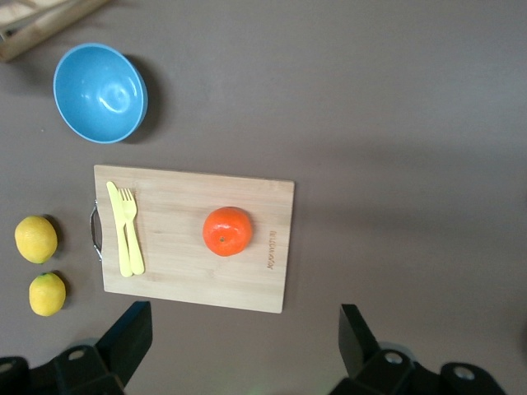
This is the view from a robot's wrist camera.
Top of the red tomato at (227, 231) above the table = 6.7cm
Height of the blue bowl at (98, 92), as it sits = 5.0cm
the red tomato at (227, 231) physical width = 7.4cm
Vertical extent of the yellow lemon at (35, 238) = 4.7cm
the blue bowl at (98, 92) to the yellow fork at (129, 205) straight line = 18.2cm
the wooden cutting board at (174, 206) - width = 32.5cm
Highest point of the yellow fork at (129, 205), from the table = 1.8cm
